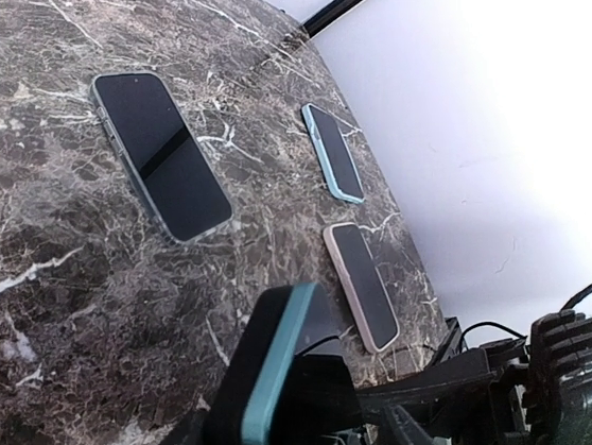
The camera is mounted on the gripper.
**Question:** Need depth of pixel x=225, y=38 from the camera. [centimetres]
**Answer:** Roughly 43.2 cm.

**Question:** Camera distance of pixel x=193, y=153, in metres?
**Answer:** Roughly 0.284 m.

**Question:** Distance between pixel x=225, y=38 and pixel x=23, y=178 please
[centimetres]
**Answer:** Roughly 34.3 cm.

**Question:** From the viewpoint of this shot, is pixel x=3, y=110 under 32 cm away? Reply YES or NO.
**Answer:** YES.

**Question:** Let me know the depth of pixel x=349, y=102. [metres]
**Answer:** Roughly 0.773 m.

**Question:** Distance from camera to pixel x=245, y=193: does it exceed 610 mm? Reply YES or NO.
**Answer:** NO.

